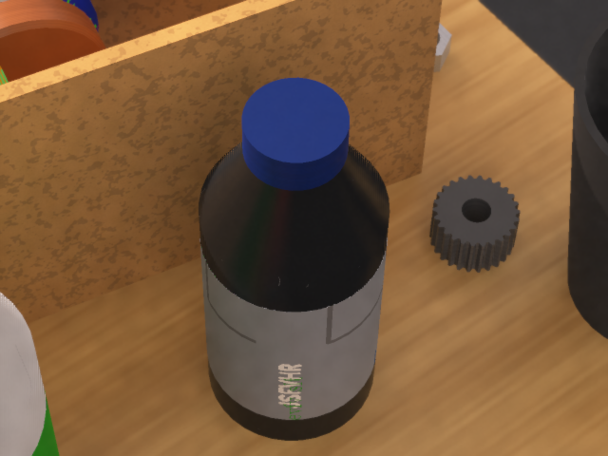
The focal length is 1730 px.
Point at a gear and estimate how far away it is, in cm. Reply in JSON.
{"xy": [474, 223], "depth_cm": 60.9}
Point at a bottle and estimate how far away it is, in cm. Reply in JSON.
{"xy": [293, 265], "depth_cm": 49.6}
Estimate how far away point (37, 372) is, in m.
0.44
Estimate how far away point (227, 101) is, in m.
0.55
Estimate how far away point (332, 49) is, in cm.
55.7
